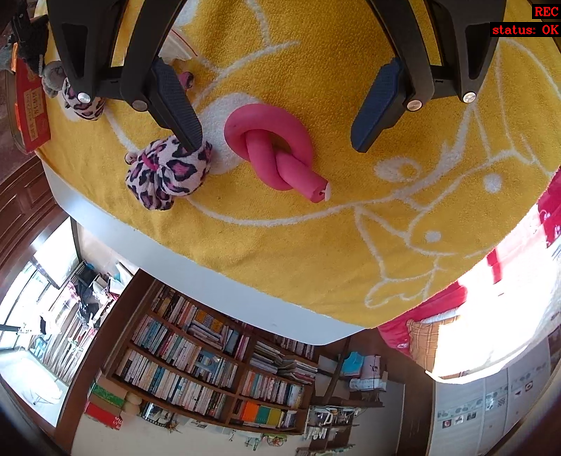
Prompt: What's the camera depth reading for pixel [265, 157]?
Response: 129 millimeters

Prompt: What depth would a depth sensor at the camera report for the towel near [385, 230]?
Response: 164 millimeters

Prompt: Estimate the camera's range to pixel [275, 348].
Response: 1467 millimeters

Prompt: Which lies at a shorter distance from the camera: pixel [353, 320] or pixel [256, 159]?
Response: Pixel [256, 159]

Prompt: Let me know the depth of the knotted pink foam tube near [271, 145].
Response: 129 millimeters

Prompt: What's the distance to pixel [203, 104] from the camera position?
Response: 135 millimeters

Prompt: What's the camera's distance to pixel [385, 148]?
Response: 123 millimeters

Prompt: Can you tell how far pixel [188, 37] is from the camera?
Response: 104 millimeters

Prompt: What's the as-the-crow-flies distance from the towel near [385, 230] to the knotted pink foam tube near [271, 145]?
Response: 115 millimeters

